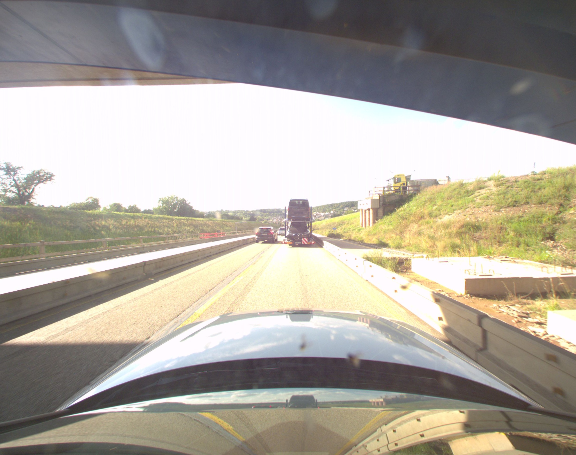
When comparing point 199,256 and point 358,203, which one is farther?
point 358,203

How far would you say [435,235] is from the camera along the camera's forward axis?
46.0ft

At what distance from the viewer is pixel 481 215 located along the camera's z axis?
14767mm

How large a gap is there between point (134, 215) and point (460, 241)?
82.3 m

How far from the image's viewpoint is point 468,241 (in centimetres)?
1246

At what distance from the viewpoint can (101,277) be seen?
5.27 meters

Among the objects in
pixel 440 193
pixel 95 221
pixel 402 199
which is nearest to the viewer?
pixel 440 193

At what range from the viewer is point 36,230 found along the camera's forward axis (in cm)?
3789

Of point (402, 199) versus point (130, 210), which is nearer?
point (402, 199)

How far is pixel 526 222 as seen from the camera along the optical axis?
41.4ft

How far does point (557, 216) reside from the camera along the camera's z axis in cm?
1210

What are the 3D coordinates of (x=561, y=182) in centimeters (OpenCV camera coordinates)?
(1779, -288, 1424)

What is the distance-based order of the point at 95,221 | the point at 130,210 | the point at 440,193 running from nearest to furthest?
1. the point at 440,193
2. the point at 95,221
3. the point at 130,210

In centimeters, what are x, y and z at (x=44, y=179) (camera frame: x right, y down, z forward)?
(-6431, -1198, 5598)

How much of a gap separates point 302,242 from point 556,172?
18662 mm

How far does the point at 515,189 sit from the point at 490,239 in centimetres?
639

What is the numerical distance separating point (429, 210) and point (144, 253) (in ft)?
78.5

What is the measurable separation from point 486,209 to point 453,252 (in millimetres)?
6433

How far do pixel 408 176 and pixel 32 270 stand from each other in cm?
3690

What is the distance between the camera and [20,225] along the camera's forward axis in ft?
119

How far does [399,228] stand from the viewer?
1757 centimetres

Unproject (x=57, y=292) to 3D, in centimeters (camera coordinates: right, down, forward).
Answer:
(-470, 131, 432)

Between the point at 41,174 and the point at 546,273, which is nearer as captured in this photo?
the point at 546,273
